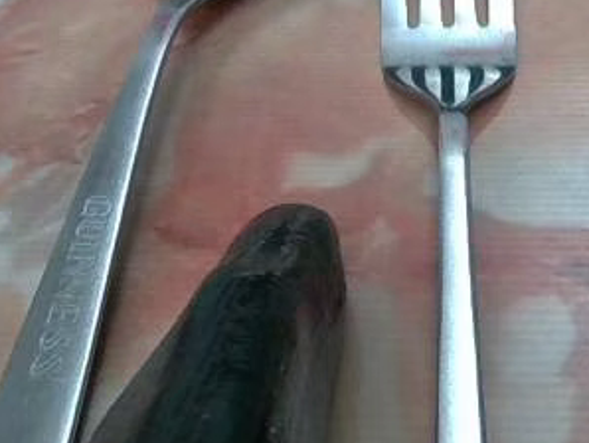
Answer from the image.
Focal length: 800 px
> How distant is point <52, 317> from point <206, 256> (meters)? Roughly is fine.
about 0.02 m
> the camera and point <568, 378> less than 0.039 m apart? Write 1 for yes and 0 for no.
0
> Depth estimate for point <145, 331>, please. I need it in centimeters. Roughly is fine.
about 11 cm
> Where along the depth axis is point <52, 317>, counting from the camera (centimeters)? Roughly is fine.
about 11 cm
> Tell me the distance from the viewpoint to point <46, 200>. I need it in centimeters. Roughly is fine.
about 12 cm
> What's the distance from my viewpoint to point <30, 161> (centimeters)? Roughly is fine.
about 13 cm
